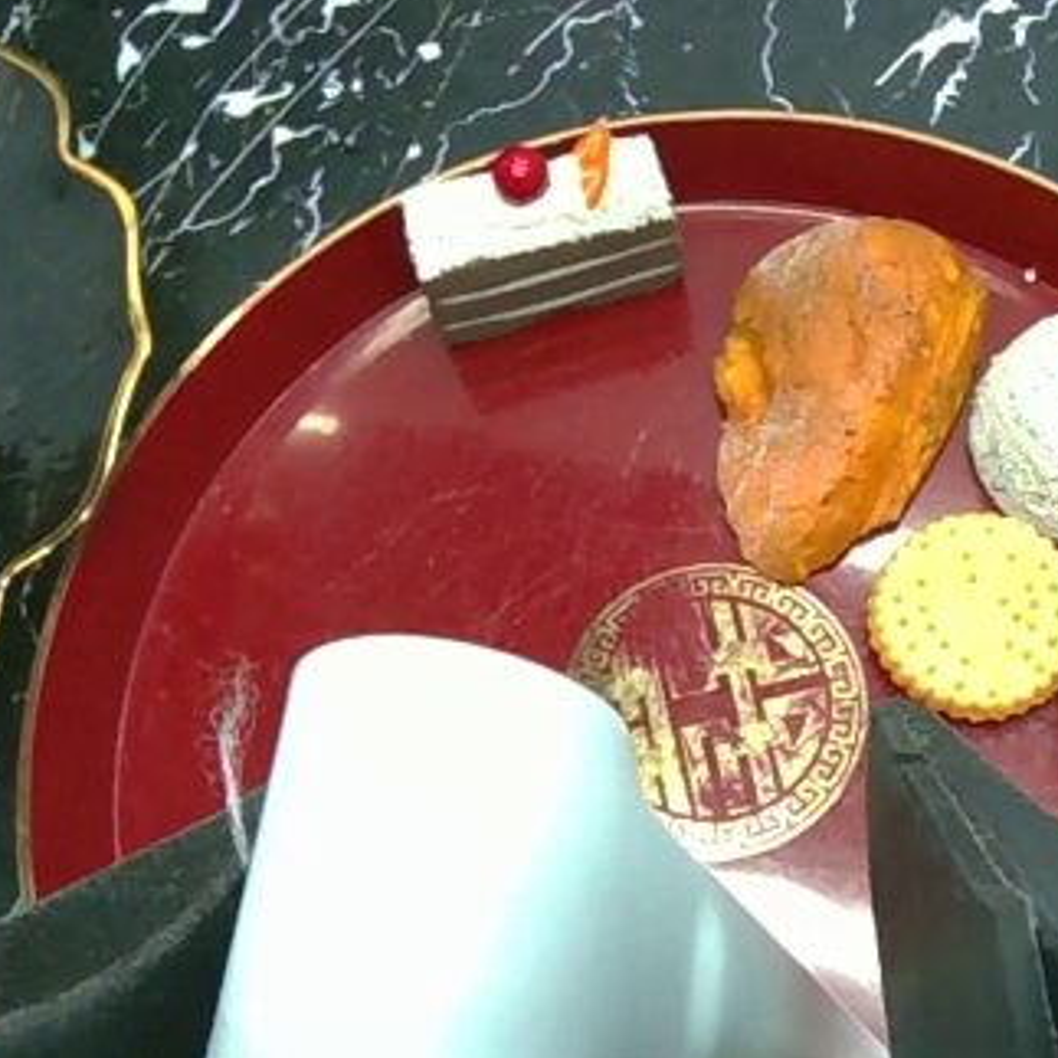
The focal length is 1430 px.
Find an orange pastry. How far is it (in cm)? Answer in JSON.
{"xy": [853, 345], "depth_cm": 33.6}
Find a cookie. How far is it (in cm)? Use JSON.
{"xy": [977, 591], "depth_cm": 32.2}
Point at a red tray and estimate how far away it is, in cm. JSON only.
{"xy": [381, 483], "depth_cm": 35.7}
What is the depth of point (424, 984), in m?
0.087
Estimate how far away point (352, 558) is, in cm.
35.0
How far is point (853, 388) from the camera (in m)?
0.333
